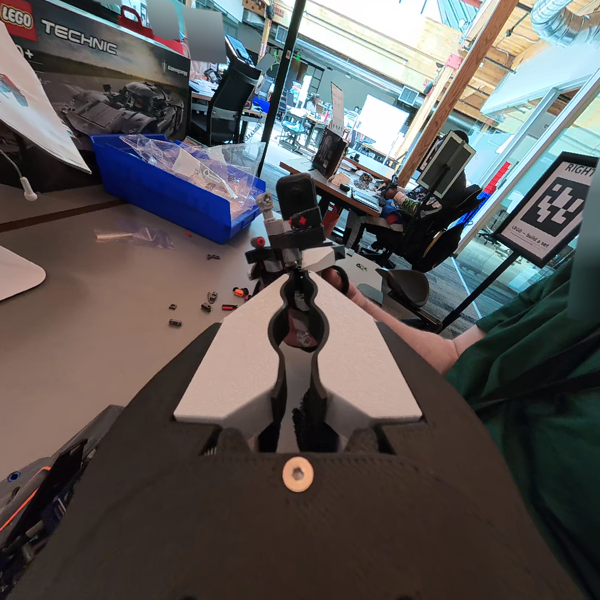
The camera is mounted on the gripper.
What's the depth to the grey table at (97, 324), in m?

0.306 metres.

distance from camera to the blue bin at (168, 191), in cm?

48.2 centimetres.

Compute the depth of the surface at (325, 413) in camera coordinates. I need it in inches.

2.8 inches.

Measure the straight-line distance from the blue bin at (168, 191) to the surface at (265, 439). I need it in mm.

467 millimetres.

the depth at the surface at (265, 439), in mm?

276 millimetres.

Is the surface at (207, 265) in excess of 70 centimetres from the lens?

No.

